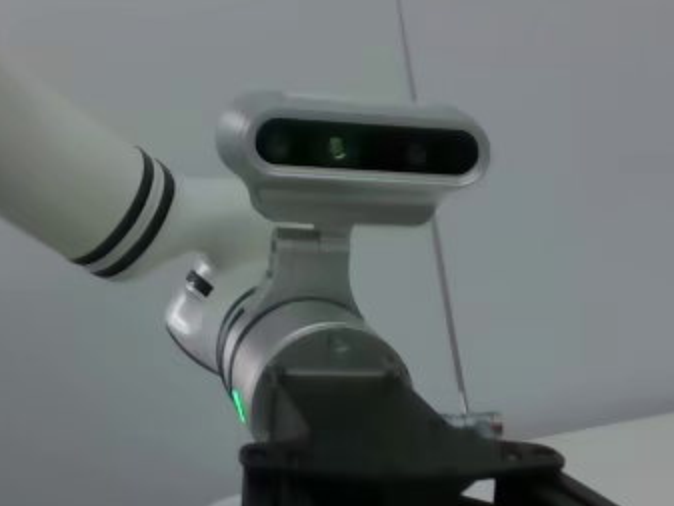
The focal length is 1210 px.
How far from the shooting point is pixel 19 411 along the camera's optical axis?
826mm

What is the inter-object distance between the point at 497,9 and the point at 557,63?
0.055 meters

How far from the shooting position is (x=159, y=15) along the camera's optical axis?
809mm

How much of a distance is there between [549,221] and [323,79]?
185 mm

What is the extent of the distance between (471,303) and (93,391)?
0.269 meters

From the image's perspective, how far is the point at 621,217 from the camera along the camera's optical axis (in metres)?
0.844

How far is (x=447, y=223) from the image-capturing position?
0.839 m

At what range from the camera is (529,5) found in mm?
823

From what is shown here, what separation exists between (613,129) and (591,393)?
0.608 feet

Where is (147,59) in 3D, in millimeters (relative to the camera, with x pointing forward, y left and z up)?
(812, 127, 130)

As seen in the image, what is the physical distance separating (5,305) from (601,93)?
43.0 centimetres

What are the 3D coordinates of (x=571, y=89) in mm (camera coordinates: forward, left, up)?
(832, -159, 112)

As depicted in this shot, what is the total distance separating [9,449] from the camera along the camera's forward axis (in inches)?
32.64

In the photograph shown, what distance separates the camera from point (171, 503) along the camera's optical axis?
0.841 metres

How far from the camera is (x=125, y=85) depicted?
81.3cm

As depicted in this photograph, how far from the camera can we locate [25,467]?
83.1cm

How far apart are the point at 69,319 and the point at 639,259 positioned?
1.297 ft

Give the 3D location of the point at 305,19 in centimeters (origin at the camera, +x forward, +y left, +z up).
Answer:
(81.4, 2.2, 15.7)
